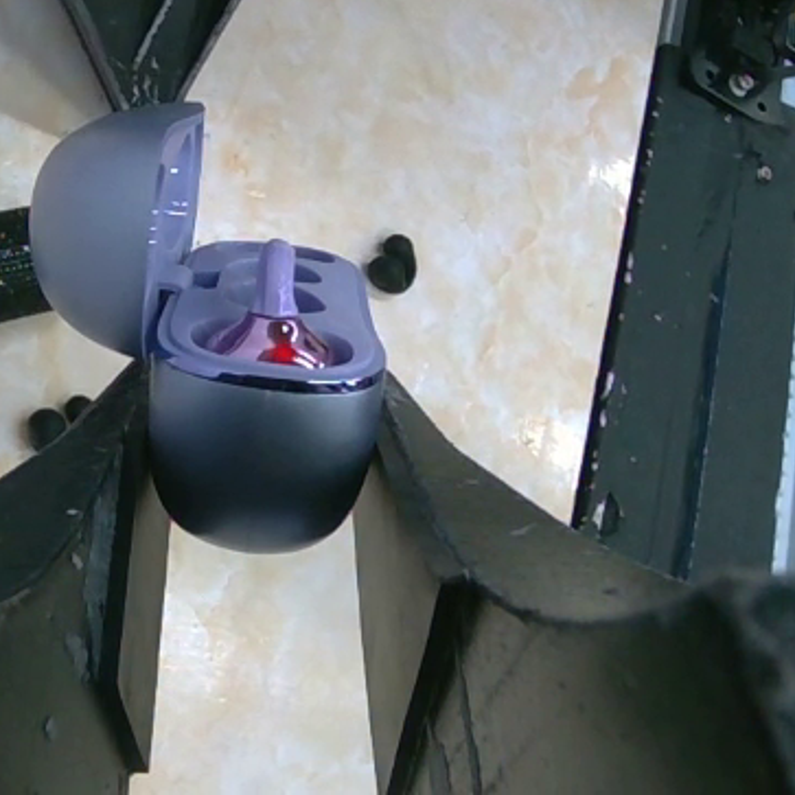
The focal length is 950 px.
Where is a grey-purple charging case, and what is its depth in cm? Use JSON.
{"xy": [259, 428], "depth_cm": 10.1}
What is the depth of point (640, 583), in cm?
6.9
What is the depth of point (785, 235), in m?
0.54
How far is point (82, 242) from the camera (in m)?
0.10
